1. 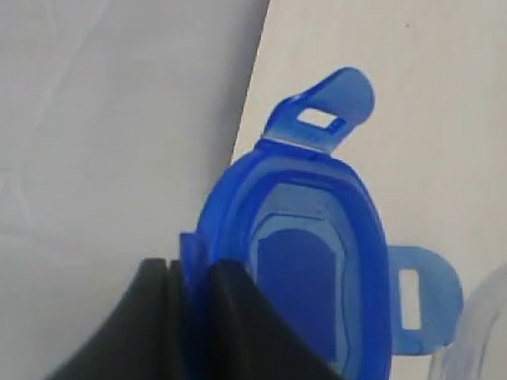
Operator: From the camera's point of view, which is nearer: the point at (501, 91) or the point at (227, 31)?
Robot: The point at (501, 91).
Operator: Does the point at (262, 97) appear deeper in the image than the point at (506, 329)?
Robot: Yes.
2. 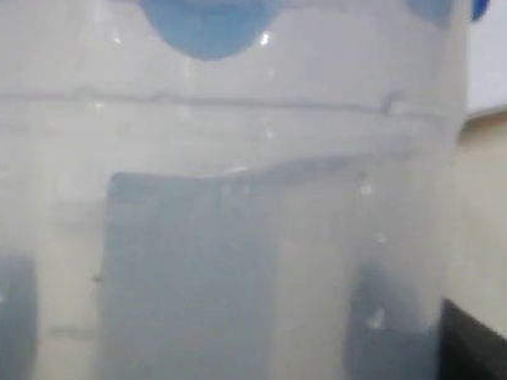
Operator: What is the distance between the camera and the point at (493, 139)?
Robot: 221 millimetres.
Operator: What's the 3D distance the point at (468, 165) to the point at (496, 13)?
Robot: 89 millimetres.
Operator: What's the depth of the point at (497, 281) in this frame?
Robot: 184 millimetres.
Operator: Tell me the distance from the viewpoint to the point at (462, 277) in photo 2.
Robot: 187 millimetres.
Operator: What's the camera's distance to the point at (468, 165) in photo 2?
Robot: 216 millimetres.
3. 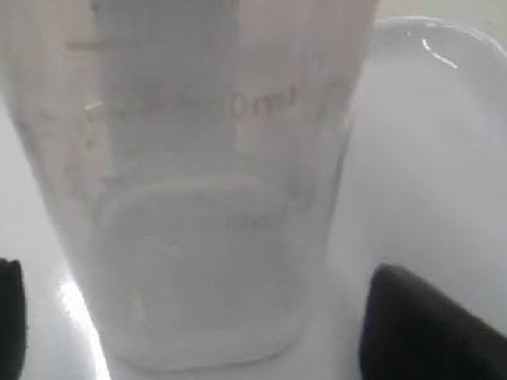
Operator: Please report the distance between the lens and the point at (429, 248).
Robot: 181 millimetres.
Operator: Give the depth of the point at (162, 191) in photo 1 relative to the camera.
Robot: 504 millimetres.
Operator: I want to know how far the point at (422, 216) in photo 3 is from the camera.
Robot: 189 millimetres.
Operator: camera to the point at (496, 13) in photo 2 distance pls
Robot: 267 millimetres.
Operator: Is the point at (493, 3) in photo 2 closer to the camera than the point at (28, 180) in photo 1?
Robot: Yes.
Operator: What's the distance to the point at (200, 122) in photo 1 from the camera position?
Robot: 535 millimetres.
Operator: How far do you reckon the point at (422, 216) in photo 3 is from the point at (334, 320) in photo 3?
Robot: 46 millimetres.
